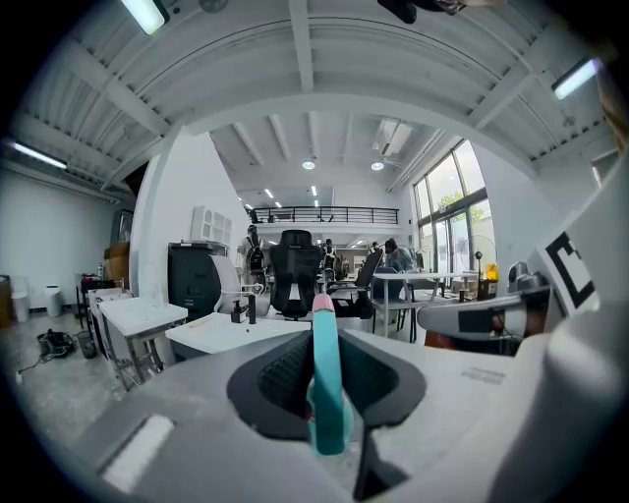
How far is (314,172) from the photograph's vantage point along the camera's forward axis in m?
5.79

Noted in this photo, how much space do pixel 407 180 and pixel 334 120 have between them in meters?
3.50

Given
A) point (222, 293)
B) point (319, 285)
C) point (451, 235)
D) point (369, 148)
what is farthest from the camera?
point (369, 148)

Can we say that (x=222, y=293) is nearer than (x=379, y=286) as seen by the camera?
Yes

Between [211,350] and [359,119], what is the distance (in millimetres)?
5749

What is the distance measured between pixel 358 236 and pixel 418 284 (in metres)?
4.62

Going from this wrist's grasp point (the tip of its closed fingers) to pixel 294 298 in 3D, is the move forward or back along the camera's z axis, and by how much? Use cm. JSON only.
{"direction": "forward", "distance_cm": 123.7}

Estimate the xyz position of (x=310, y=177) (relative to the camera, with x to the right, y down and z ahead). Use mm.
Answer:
(-302, -3265, 5868)

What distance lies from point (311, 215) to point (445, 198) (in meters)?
5.01

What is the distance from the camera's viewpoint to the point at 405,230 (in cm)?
540.9

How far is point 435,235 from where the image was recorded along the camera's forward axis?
417.1 cm

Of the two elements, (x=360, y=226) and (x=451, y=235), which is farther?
(x=360, y=226)

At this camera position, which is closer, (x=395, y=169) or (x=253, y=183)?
(x=395, y=169)

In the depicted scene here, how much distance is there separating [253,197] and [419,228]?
282.77 inches

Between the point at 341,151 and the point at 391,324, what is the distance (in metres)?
5.94

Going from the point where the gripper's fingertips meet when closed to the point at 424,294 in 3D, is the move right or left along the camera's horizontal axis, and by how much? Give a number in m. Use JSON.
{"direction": "right", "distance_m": 1.337}

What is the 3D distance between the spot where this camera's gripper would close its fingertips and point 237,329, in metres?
0.83

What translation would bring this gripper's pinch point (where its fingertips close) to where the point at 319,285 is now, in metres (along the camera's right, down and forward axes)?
(0.023, 0.304, 1.550)

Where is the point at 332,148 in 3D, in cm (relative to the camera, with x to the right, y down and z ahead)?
(59.2, -404.1, 496.4)

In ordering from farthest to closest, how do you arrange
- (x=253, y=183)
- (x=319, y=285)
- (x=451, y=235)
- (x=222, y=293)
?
1. (x=253, y=183)
2. (x=451, y=235)
3. (x=319, y=285)
4. (x=222, y=293)

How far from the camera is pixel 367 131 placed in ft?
12.89

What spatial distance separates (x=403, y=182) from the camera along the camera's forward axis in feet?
16.70

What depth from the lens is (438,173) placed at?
147.93 inches

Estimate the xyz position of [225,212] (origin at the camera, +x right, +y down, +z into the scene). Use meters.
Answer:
(-2.286, -1.036, 3.289)

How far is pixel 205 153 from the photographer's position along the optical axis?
7.625ft

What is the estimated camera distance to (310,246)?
53.66 inches

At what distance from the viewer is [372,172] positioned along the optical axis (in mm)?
5622
